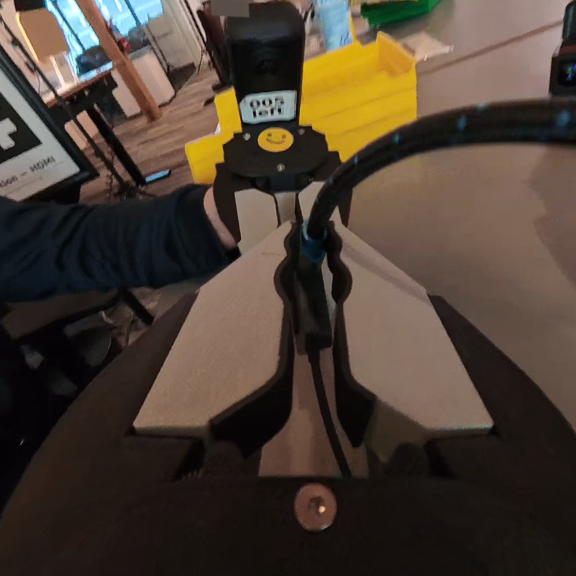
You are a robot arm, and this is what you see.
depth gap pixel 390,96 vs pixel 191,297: 284 millimetres.
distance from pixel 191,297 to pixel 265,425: 40 millimetres.
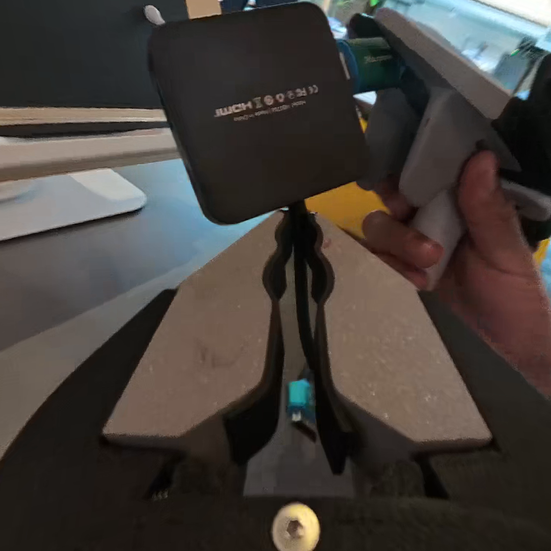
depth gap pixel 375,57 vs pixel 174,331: 57 millimetres.
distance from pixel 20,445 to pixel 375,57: 154 millimetres.
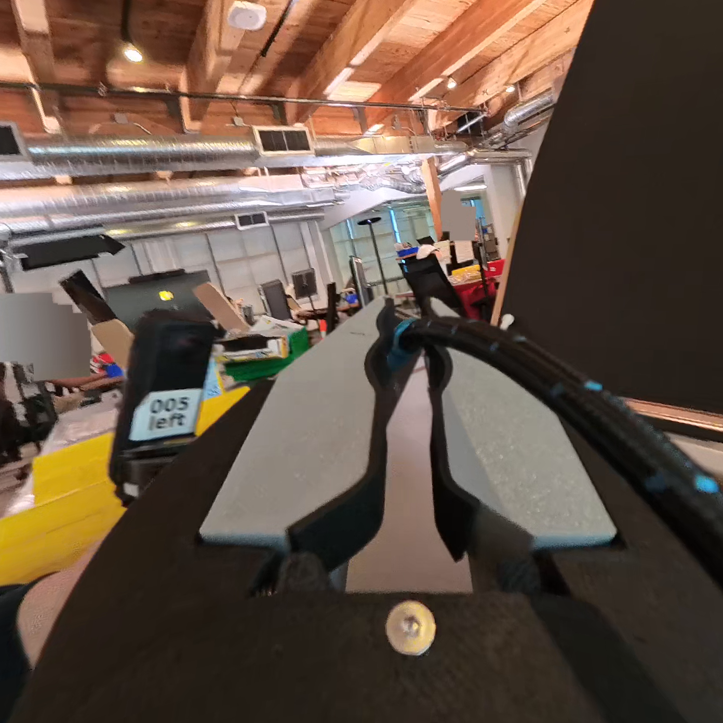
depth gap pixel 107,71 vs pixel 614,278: 3866 millimetres.
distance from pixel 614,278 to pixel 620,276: 4 millimetres.
